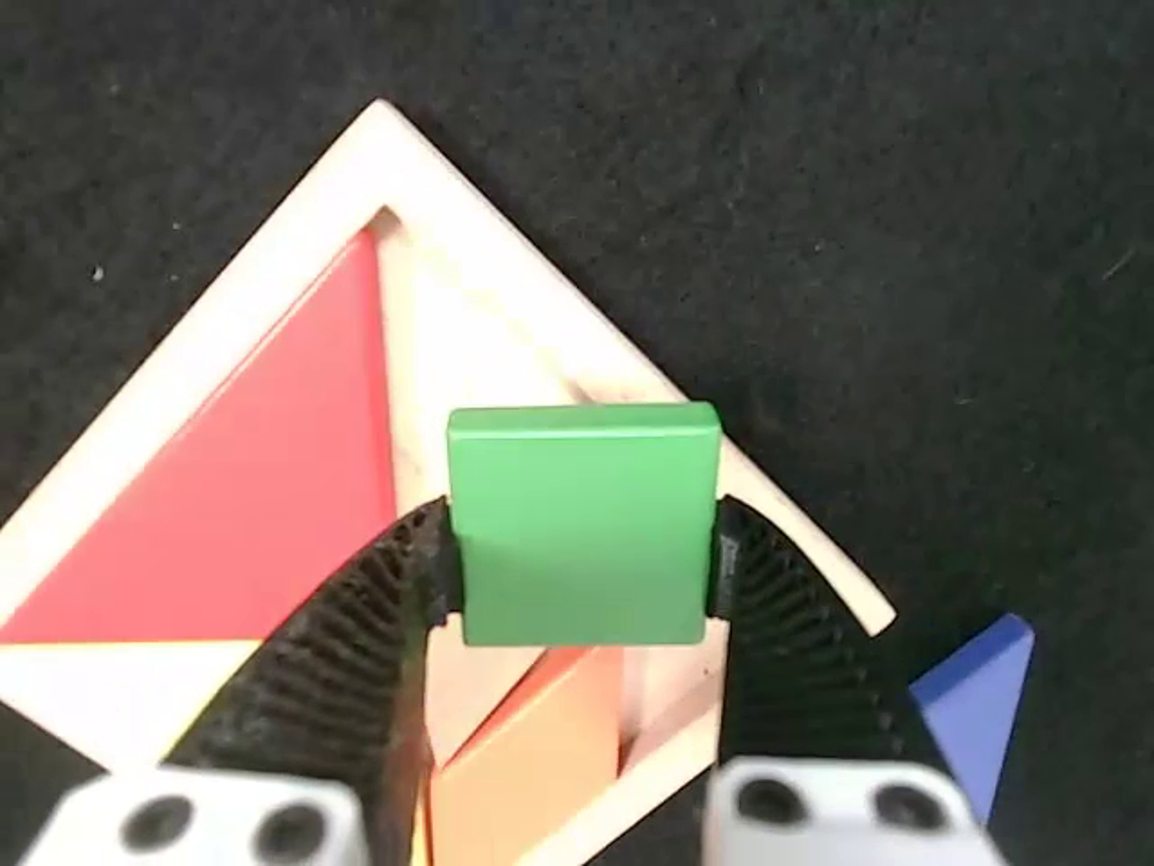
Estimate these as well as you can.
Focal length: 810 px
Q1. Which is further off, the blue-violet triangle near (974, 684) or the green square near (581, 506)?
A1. The blue-violet triangle, by depth.

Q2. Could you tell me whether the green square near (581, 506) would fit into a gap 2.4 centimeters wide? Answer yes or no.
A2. No.

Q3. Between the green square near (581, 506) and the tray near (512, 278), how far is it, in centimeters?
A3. About 3.7 centimeters, straight-line.

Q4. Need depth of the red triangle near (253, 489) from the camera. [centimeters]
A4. Somewhere near 13.3 centimeters.

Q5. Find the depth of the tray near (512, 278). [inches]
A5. The depth is 4.9 inches.

